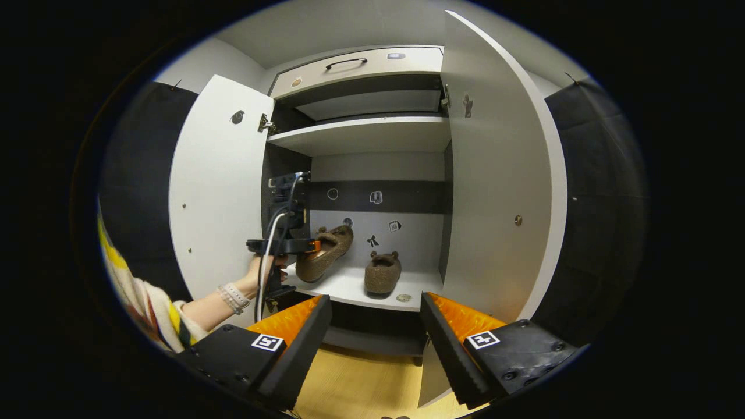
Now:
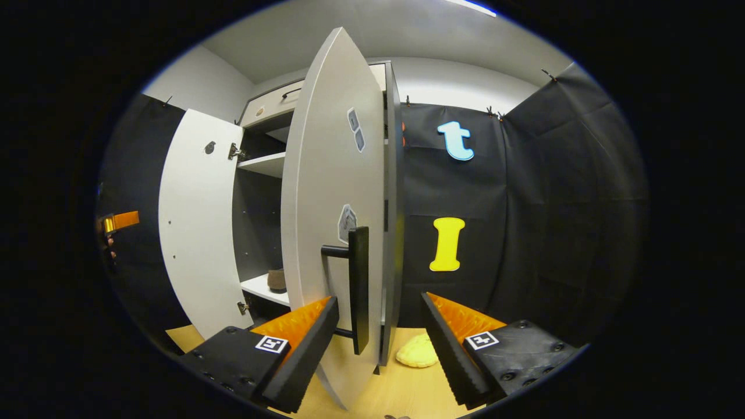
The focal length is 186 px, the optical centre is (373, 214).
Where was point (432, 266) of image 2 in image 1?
hidden
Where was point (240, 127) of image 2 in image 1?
[270, 98]
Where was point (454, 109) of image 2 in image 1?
hidden
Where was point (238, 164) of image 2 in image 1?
[269, 137]
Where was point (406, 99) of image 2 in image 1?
hidden
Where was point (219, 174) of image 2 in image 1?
[247, 147]
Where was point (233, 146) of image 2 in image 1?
[263, 117]
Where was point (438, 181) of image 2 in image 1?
hidden
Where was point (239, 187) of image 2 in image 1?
[268, 163]
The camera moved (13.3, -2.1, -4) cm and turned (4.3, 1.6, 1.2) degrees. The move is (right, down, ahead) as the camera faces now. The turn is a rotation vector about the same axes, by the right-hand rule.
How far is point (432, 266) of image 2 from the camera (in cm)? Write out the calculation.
Same point in image 1: hidden, so can't triangulate
Estimated depth ~ 91.3 cm
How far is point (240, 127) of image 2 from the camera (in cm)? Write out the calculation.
Same point in image 1: (270, 98)
Lens distortion: too large to triangulate
Estimated depth ~ 45.1 cm
